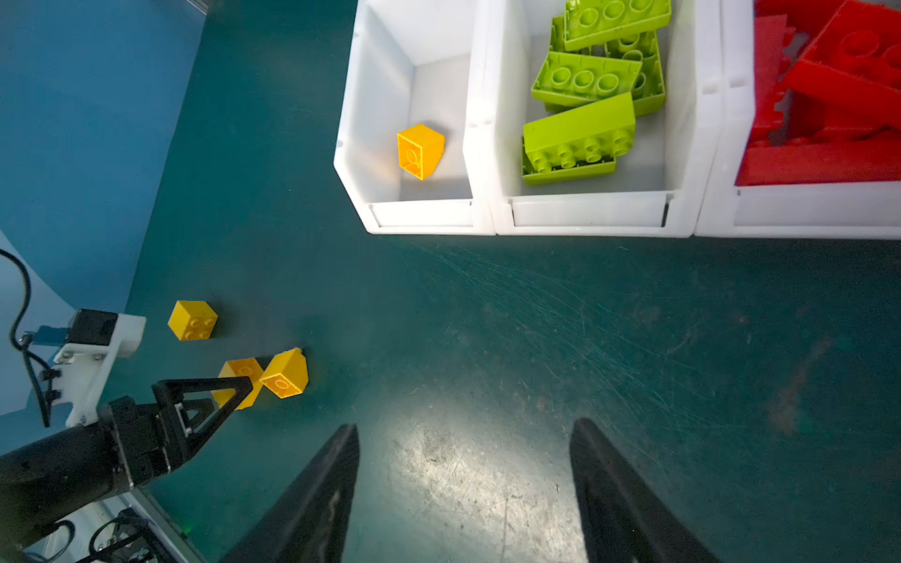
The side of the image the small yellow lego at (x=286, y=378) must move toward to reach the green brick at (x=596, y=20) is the right.
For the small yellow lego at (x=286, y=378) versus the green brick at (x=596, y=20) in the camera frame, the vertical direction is down.
